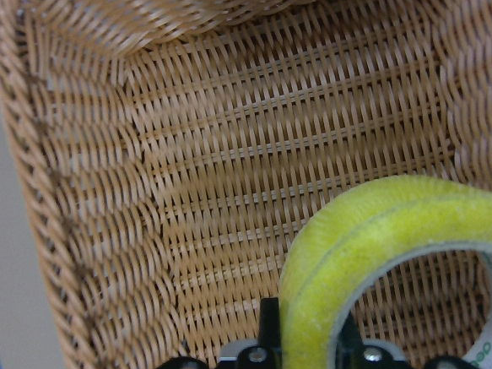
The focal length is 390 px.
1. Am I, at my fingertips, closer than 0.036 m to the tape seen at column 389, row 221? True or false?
False.
